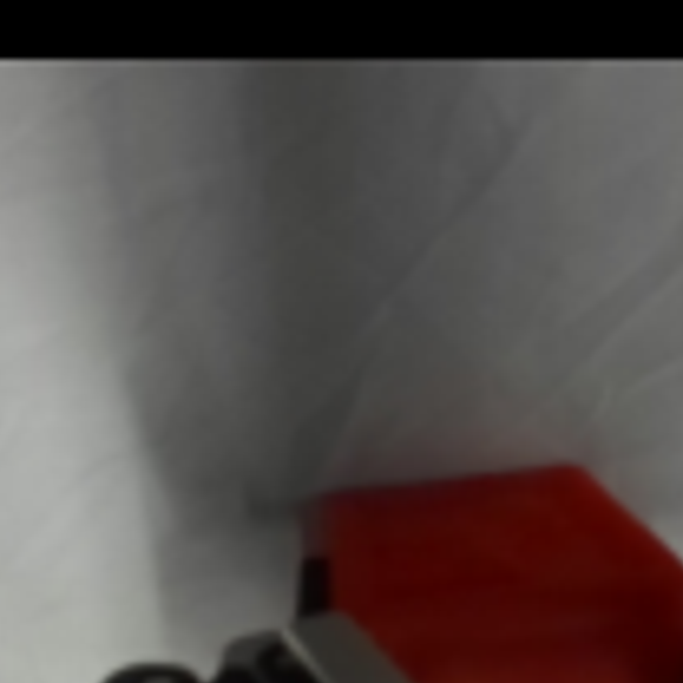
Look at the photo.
When the surface at <410, 581> and the surface at <9, 134> are compared by distance to the camera, the closer is the surface at <410, 581>.
The camera sees the surface at <508, 220> at a depth of 6.0 inches.
Going straight from the surface at <88, 154> to the surface at <410, 581> covers 3.7 inches.
